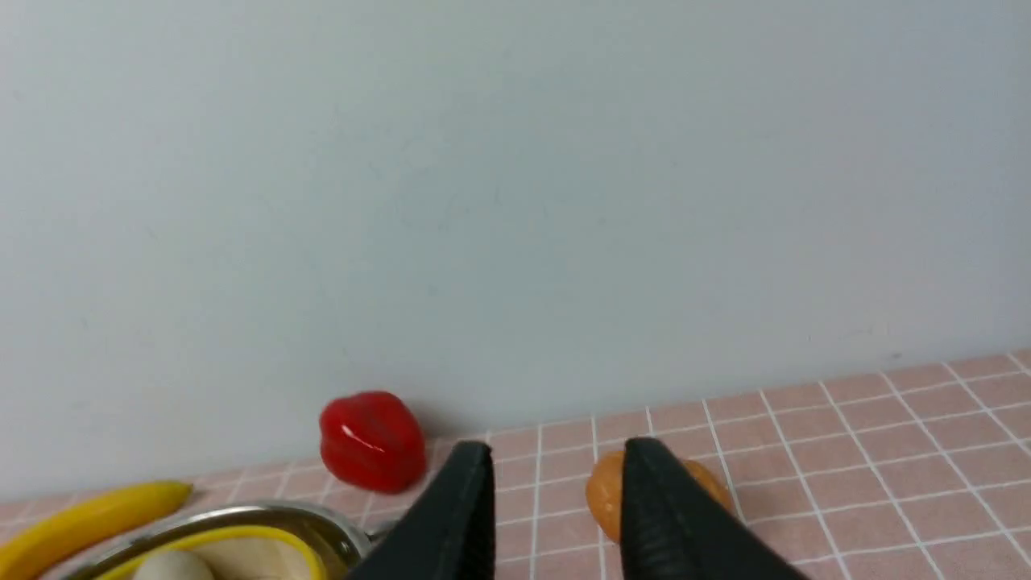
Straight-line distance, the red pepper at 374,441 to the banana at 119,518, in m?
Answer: It's about 0.224 meters.
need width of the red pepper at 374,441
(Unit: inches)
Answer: About 3.1 inches.
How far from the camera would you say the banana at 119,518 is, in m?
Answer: I'd say 0.587 meters.
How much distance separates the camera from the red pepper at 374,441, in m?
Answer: Estimated at 0.550 meters.
